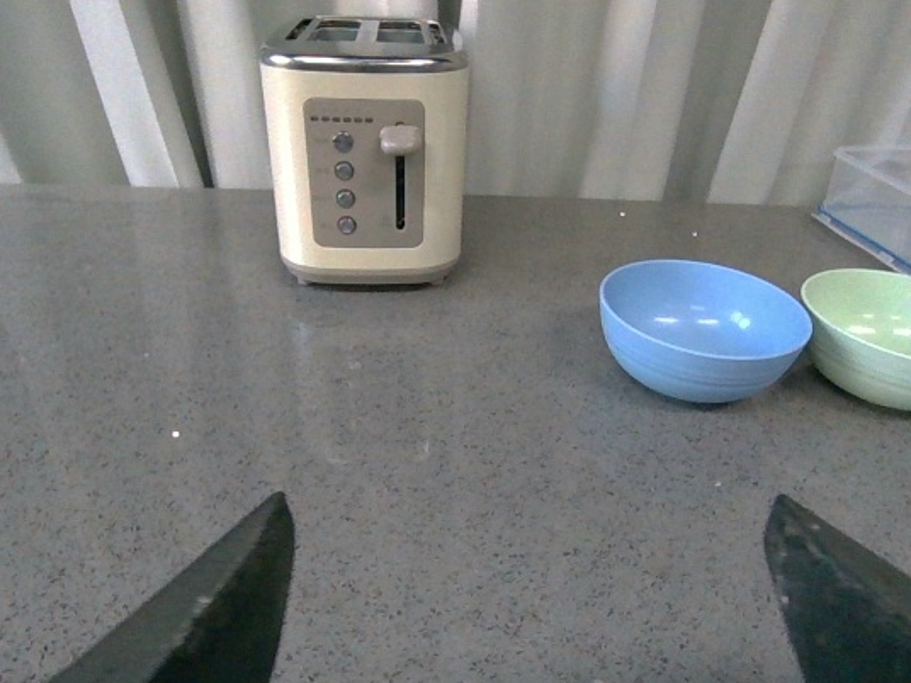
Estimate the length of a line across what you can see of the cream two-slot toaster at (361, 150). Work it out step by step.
Real size: about 14.1 cm
Opposite edges: (271, 150), (464, 150)
Apparent size = 464 - 271 = 193 px
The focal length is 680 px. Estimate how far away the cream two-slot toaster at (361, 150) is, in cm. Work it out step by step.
Depth = focal length * real size / apparent size = 680 * 14.1 / 193 = 49.7 cm
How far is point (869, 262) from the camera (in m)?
0.662
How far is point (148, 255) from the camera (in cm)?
60.8
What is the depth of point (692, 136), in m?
0.774
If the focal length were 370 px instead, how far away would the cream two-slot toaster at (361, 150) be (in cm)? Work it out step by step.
Depth = focal length * real size / apparent size = 370 * 14.1 / 193 = 27.0 cm
